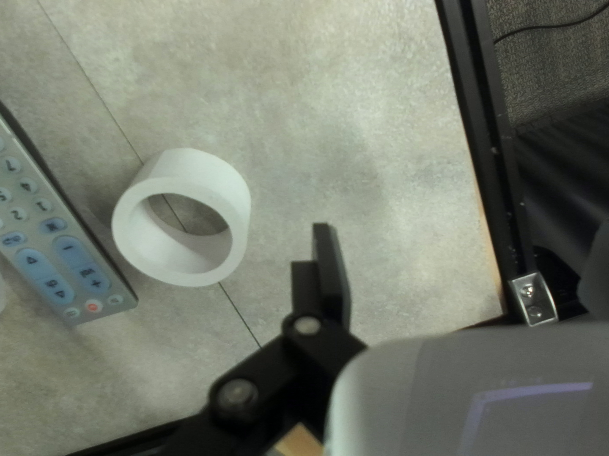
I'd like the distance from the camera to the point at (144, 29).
8.4 inches

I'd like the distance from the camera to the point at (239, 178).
9.7 inches

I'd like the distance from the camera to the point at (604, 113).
40.4 inches

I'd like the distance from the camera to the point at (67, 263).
9.8 inches

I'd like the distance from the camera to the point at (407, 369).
3.1 inches

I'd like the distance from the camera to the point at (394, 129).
9.6 inches

